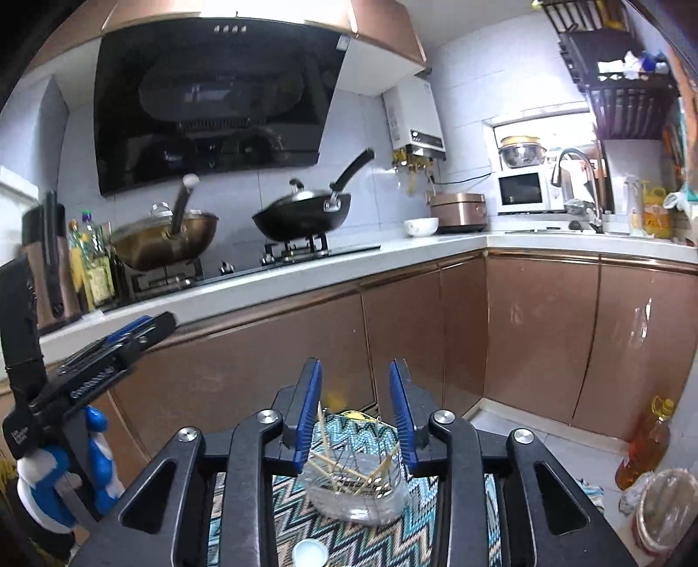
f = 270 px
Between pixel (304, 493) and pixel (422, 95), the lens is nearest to pixel (304, 493).
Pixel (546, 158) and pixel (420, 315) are 1153 mm apart.
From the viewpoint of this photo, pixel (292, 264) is 591 mm away.
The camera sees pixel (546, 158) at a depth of 995 mm.
